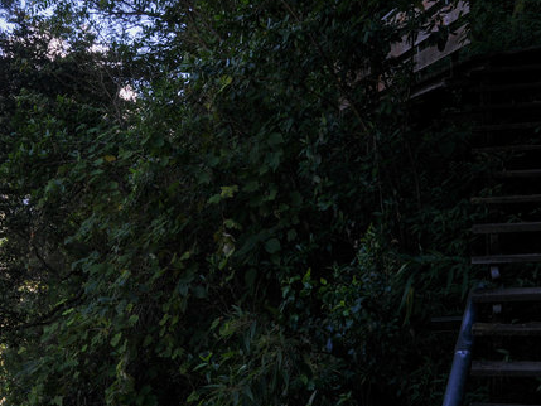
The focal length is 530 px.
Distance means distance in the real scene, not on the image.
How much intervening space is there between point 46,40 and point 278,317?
28.4 ft

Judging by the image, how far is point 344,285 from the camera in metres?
3.16

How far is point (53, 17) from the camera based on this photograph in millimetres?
7499

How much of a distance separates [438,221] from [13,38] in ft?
29.7

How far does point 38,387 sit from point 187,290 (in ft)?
4.90

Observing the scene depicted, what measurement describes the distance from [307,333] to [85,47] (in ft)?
22.1

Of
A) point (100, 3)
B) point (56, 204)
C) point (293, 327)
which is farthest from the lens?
point (100, 3)

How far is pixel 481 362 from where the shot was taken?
2834mm

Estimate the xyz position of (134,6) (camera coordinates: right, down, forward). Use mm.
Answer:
(-2046, -2914, 7851)

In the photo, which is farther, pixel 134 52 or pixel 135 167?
pixel 134 52

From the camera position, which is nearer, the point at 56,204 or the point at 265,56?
the point at 265,56

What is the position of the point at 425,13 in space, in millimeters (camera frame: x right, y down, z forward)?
(928, -1155, 3479)

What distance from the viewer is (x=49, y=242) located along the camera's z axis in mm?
7427

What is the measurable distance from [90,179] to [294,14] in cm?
209

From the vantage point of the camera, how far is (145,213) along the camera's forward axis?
3896 mm

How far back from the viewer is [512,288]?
3108 mm

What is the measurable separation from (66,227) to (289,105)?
13.2 feet

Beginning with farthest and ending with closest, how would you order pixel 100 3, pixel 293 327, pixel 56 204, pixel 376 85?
1. pixel 100 3
2. pixel 56 204
3. pixel 376 85
4. pixel 293 327

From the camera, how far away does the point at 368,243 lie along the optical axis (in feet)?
10.9

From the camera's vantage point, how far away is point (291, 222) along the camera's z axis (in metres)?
3.58

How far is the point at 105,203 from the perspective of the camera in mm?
4217

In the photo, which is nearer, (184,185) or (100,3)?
(184,185)

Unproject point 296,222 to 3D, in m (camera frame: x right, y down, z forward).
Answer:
(0.17, 0.14, 3.60)
